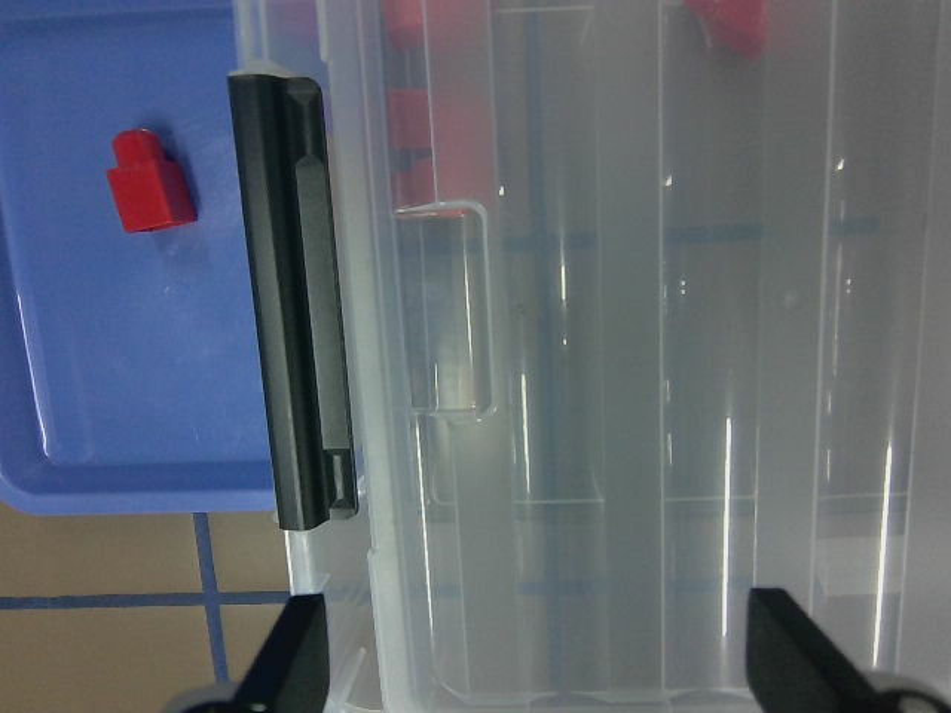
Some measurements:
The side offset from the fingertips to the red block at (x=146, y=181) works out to twenty-one centimetres left.
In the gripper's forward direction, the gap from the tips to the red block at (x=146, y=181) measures twenty-six centimetres.
